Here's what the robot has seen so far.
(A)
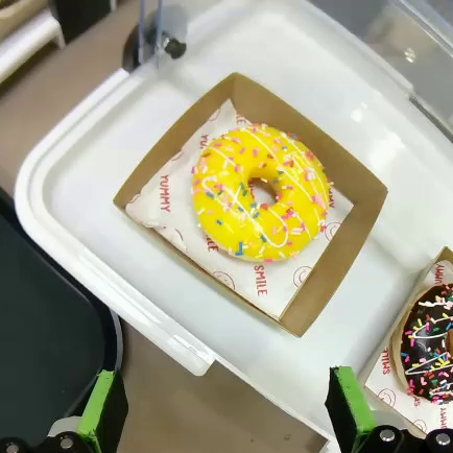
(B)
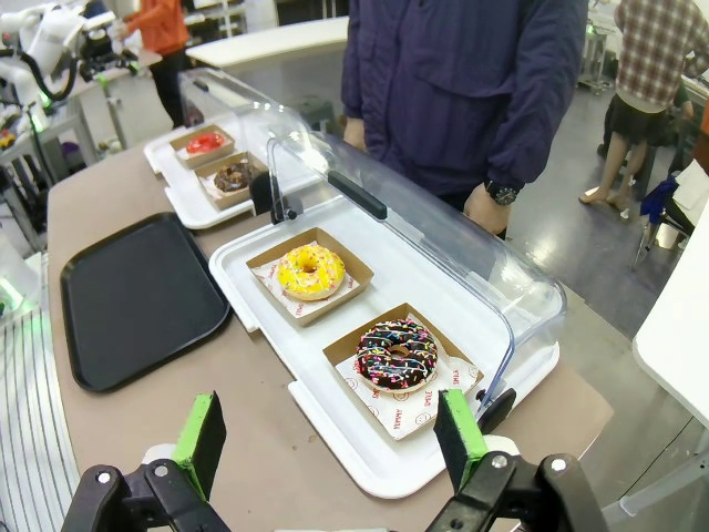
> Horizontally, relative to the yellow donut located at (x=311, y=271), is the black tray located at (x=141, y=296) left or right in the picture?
left
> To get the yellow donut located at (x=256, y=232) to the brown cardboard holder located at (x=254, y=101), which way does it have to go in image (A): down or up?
up
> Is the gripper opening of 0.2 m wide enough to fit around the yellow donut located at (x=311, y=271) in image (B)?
yes
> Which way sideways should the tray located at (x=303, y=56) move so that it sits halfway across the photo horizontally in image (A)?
left
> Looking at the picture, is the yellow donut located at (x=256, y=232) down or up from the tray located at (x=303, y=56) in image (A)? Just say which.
down
